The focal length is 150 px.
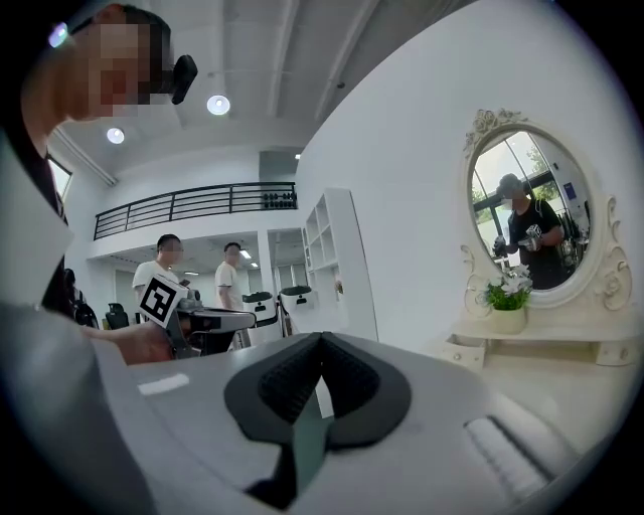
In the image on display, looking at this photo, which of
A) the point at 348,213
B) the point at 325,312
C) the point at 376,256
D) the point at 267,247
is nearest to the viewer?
the point at 376,256

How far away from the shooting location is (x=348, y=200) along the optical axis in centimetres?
132.4

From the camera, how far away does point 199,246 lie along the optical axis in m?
3.787

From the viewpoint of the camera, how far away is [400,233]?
0.867m

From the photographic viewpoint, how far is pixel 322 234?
1.471 m

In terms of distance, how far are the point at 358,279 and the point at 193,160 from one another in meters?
5.588

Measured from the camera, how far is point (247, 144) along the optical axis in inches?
141.00

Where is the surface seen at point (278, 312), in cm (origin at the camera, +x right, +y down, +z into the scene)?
(-75.3, 94.0, 249.1)

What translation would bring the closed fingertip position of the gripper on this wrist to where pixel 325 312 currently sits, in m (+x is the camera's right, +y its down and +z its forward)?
(0.052, 0.599, 1.655)

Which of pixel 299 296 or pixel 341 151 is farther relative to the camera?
pixel 299 296

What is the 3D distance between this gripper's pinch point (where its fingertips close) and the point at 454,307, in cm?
81.0

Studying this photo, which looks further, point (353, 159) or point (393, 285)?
point (353, 159)

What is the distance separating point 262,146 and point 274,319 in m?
4.792

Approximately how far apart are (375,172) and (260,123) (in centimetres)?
509.6

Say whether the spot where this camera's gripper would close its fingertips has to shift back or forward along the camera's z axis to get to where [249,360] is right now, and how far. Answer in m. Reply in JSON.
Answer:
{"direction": "back", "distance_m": 0.045}

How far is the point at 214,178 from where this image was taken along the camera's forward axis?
3454 millimetres

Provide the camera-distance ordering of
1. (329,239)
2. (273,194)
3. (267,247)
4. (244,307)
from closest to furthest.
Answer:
1. (329,239)
2. (244,307)
3. (267,247)
4. (273,194)

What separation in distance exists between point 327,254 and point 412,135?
1145 millimetres

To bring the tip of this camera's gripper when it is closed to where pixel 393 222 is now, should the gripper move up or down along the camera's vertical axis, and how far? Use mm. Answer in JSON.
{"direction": "up", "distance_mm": 280}

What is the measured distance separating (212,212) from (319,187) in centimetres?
278.4

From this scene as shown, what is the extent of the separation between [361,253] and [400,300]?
1.654 feet

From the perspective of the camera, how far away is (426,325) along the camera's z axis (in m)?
0.726

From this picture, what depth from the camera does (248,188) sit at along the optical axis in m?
3.527

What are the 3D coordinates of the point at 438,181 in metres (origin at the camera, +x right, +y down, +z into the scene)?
(0.557, -0.367, 0.575)

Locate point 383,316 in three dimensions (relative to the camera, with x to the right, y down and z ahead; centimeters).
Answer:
(48.3, 45.3, 108.8)

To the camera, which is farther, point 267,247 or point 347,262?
point 267,247

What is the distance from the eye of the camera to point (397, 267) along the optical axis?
0.924 meters
